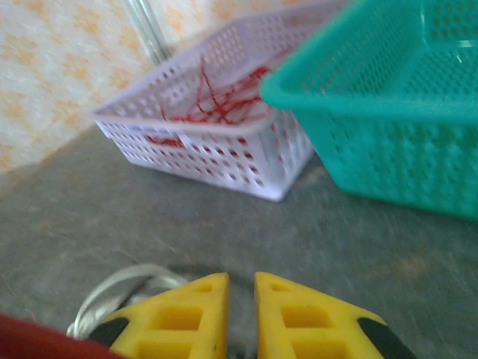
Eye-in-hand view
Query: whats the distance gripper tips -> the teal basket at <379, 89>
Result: 0.285 meters
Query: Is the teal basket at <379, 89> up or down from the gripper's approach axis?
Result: Up
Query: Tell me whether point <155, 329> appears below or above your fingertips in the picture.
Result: Below
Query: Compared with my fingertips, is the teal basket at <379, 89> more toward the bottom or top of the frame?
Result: Top
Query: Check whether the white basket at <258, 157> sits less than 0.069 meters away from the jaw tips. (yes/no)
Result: No
